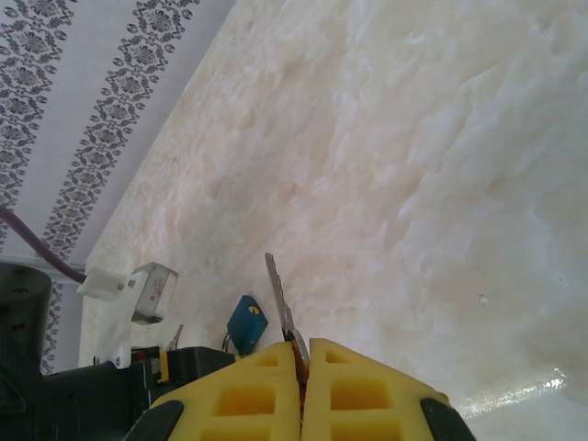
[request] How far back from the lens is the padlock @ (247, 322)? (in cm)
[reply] Close to 31.0 cm.
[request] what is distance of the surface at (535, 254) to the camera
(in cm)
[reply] I'd estimate 16.7 cm.
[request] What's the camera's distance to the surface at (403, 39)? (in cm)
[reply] Depth: 25.4 cm.
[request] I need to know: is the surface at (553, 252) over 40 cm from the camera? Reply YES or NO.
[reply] NO
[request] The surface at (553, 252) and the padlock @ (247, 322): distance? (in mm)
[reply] Around 228 mm, point to point.
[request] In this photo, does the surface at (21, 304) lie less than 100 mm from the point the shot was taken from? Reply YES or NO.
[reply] NO
